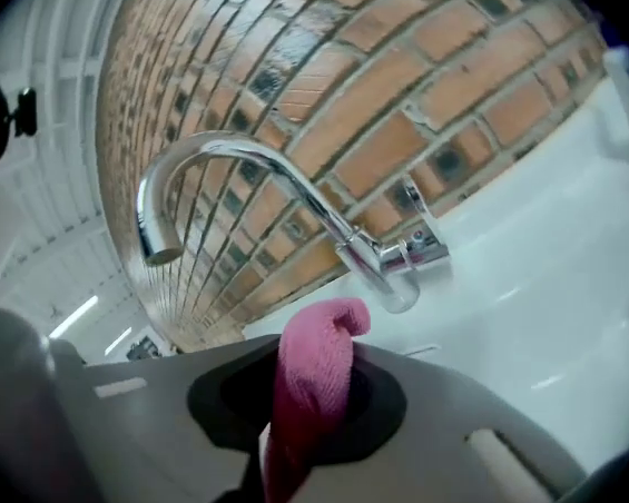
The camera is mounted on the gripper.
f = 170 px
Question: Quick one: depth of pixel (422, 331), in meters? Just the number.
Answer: 0.150

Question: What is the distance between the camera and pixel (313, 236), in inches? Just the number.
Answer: 10.0

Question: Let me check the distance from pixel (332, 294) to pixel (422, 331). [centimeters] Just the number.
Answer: 15.0

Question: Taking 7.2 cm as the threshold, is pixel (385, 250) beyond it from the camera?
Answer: yep

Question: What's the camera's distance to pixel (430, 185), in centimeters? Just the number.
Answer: 16.7

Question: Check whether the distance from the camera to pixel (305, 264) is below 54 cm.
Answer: yep

